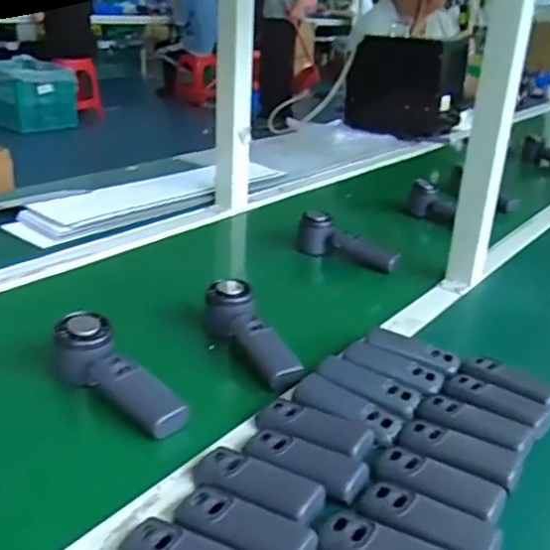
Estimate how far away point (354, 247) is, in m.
0.957
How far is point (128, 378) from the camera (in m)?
0.590
